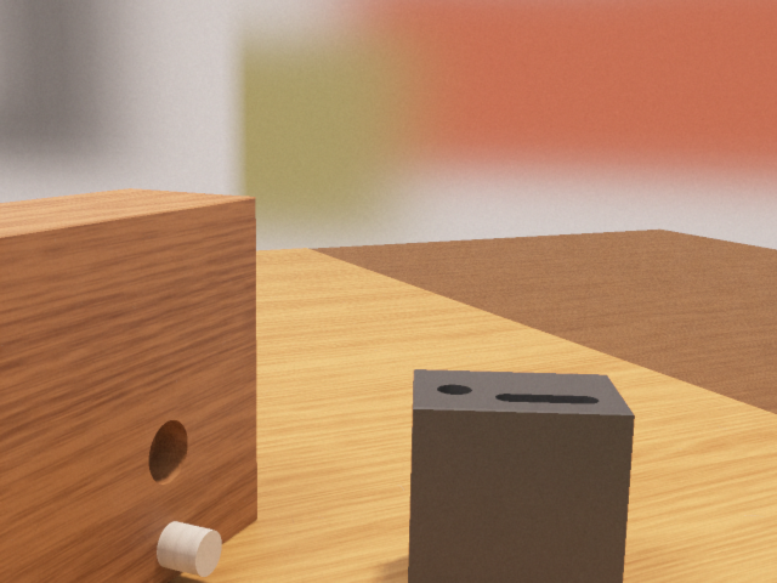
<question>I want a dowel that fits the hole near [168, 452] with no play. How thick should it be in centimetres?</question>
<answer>2</answer>
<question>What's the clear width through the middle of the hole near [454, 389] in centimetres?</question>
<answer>1</answer>
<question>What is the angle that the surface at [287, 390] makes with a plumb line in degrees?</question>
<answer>90</answer>
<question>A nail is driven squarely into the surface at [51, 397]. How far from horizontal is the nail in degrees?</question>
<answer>0</answer>
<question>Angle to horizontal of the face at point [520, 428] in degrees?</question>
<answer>90</answer>
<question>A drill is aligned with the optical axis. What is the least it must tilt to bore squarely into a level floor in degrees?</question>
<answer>79</answer>
